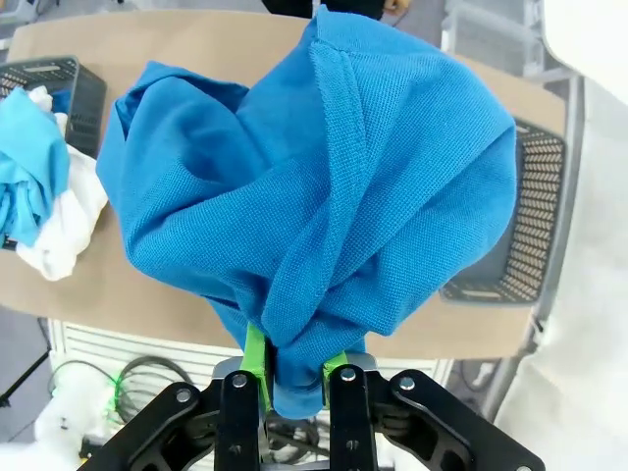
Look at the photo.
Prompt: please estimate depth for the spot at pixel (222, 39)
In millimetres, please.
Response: about 513 mm

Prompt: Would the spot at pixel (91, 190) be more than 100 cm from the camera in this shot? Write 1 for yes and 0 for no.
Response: 0

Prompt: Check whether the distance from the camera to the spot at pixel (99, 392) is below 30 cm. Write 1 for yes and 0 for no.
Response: 0

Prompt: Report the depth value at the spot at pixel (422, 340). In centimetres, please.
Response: about 67 cm

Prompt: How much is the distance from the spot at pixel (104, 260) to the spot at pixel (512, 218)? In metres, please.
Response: about 0.78 m

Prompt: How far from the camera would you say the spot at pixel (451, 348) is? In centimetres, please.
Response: about 68 cm

